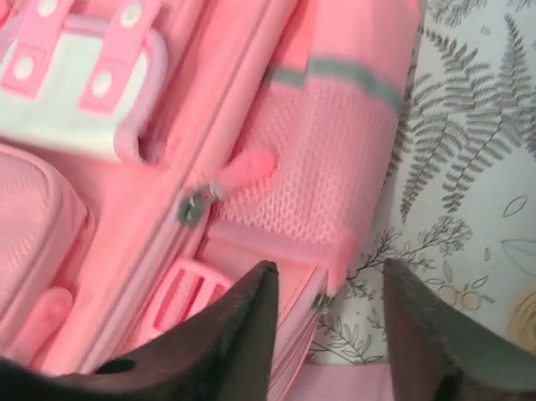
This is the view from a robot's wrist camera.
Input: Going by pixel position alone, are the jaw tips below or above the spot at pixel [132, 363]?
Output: above
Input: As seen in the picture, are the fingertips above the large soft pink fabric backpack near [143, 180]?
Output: no
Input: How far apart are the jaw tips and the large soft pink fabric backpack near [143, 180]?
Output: 10.5 centimeters
